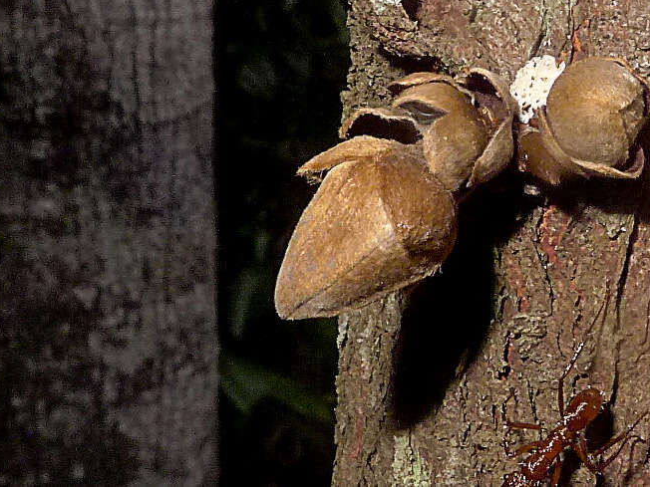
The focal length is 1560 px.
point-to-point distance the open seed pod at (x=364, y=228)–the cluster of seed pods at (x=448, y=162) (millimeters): 16
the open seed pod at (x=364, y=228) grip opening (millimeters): 24
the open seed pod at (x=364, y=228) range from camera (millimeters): 226
